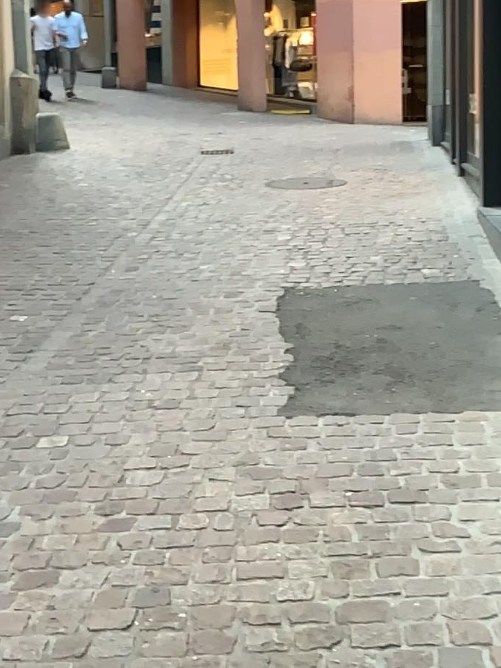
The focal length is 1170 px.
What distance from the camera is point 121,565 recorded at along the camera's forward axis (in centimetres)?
299

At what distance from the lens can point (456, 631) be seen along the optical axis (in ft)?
8.49

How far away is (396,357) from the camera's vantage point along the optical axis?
4589 mm

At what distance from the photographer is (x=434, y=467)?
3497 mm

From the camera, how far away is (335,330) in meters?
5.02

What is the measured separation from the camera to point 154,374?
4.56 m

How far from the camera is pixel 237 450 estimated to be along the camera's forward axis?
372 centimetres

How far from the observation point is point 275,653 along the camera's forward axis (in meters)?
2.55

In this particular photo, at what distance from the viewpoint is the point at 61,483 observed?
11.6 ft
